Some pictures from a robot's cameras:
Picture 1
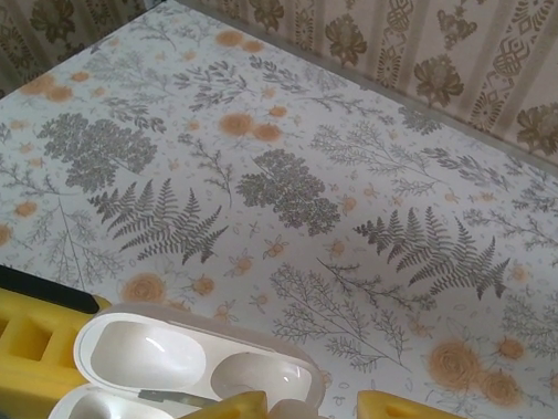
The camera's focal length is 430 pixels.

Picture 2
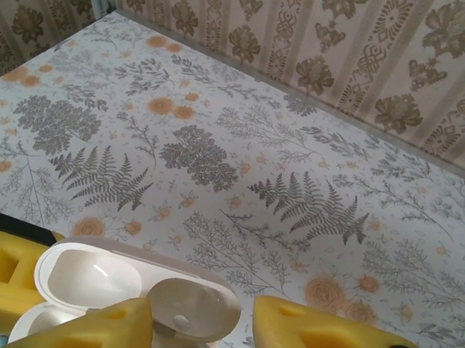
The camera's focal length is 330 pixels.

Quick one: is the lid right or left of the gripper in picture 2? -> left
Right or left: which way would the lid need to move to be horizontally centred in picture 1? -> right
